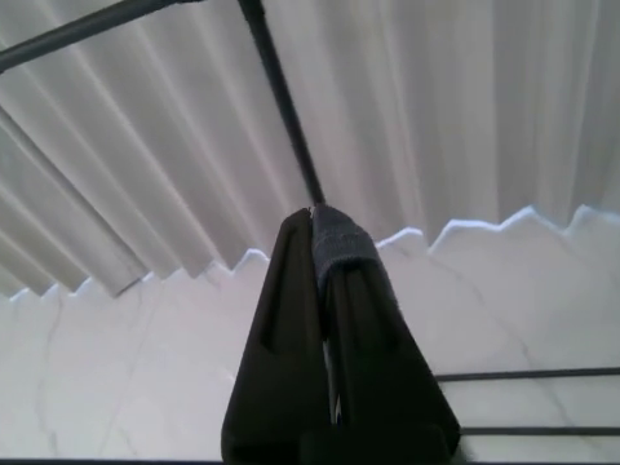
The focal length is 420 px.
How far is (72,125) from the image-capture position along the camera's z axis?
1260 millimetres

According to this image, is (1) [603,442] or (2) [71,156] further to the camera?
(2) [71,156]

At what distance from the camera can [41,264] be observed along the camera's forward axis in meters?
1.800

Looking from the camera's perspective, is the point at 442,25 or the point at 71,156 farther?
the point at 71,156

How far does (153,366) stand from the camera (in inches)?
59.65

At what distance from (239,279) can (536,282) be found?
1.027 metres

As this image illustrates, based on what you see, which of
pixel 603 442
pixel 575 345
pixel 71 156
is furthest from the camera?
pixel 71 156

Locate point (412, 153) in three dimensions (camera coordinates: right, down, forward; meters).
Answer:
(0.306, -0.237, 1.283)

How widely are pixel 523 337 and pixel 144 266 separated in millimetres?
1464

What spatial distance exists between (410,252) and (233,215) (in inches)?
26.20

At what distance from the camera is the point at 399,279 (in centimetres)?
147.0

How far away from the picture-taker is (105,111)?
1.243m

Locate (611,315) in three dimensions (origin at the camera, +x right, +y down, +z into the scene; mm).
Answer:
(821, 228, 1199)

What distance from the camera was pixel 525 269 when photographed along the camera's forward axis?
1365 millimetres

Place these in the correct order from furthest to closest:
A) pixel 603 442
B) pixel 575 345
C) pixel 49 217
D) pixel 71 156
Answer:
pixel 49 217
pixel 71 156
pixel 575 345
pixel 603 442

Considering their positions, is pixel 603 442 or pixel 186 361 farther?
pixel 186 361

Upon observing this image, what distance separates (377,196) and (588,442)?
85.6cm

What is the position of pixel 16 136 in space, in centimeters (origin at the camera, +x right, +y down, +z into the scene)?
(-97.3, -32.0, 131.0)

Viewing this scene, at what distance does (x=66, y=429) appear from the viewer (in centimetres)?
144.2

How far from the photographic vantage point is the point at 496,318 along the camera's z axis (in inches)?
50.47

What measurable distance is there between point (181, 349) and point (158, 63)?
0.990 metres

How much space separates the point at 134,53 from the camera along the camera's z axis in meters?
1.120

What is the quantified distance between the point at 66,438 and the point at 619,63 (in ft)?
6.601
